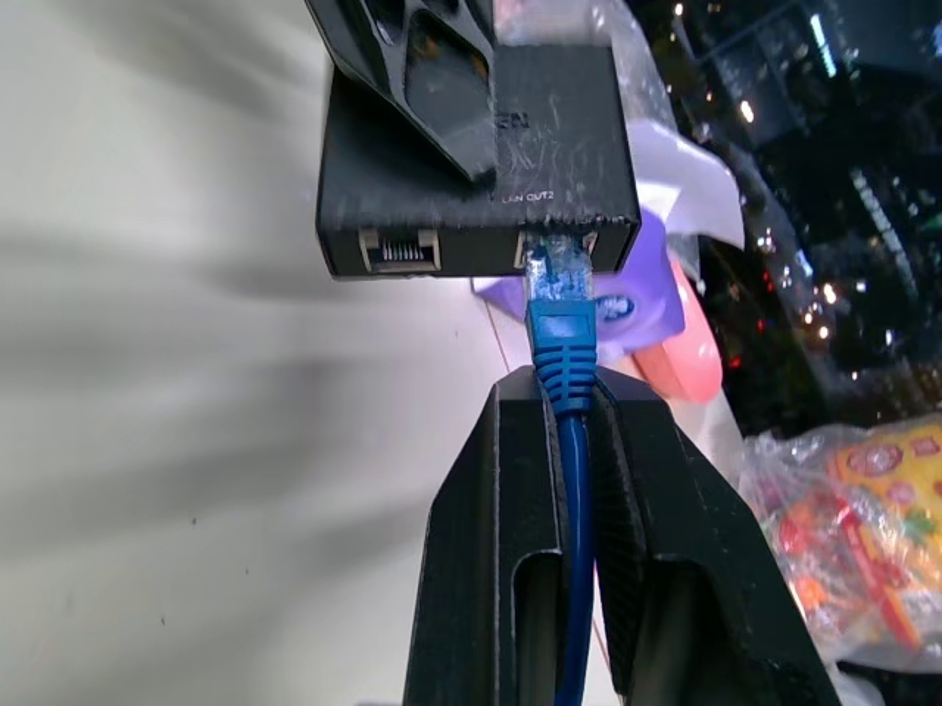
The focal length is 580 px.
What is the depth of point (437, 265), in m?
0.11
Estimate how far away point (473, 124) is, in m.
0.10
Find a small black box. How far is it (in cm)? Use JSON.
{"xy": [398, 214], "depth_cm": 10.5}
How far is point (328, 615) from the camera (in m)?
0.17
